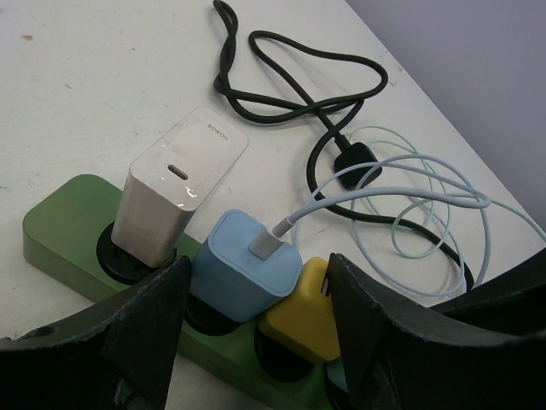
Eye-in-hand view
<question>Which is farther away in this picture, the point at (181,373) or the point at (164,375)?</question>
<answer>The point at (181,373) is deeper.</answer>
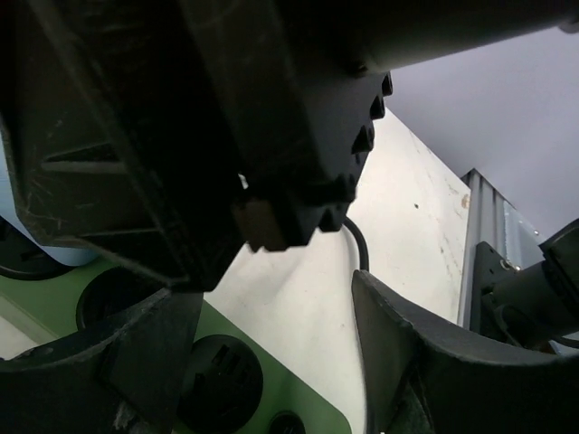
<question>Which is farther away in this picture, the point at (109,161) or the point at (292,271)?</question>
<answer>The point at (292,271) is deeper.</answer>
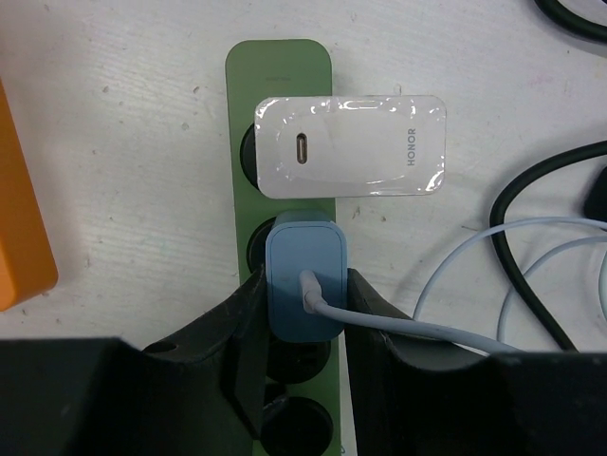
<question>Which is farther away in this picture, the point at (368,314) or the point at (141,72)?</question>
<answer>The point at (141,72) is deeper.</answer>
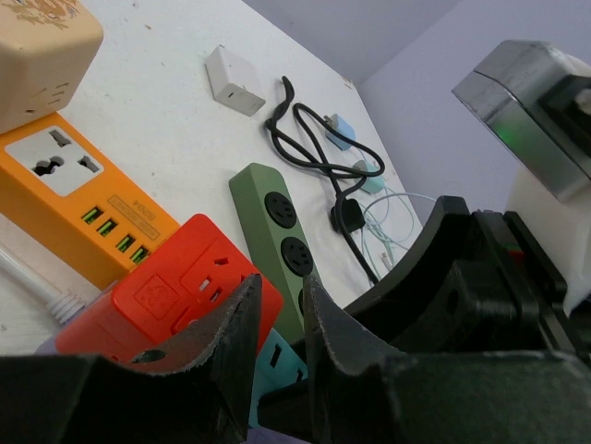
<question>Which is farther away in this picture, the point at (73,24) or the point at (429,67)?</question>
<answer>The point at (429,67) is deeper.</answer>
